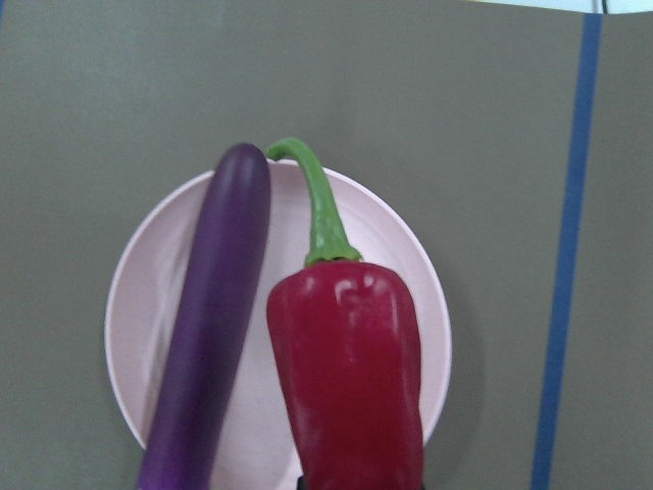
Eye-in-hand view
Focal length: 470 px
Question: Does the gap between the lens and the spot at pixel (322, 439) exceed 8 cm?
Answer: Yes

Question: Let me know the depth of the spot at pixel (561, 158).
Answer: About 27.7 cm

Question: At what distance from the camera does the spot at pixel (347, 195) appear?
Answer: About 27.6 cm

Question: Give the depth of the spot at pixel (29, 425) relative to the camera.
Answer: About 31.4 cm

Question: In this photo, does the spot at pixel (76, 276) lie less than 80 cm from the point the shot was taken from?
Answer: Yes

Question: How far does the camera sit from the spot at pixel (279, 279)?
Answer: About 29.0 cm

